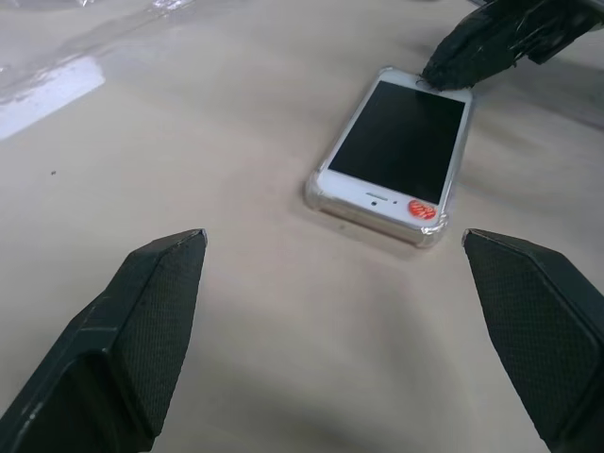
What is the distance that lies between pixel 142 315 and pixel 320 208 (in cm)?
9.3

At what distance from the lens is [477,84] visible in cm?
22.1

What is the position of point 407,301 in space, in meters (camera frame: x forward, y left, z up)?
(0.123, -0.034, -0.025)

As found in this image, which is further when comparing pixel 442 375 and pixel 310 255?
pixel 310 255

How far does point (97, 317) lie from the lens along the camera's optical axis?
0.06 m

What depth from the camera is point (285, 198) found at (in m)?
0.15

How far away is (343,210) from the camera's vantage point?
0.15 m

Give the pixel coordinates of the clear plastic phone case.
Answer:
(322, 196)

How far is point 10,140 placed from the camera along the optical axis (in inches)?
6.33

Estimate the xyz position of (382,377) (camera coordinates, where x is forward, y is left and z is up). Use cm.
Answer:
(10.5, -2.2, -4.3)

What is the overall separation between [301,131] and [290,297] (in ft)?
0.29

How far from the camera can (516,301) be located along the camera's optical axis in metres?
0.07

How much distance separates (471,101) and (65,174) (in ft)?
0.66

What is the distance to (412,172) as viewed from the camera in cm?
16.1

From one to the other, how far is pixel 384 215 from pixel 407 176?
0.03m

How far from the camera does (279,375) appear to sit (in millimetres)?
102

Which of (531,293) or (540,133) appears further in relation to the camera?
(540,133)

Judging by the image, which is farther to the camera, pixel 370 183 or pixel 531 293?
pixel 370 183
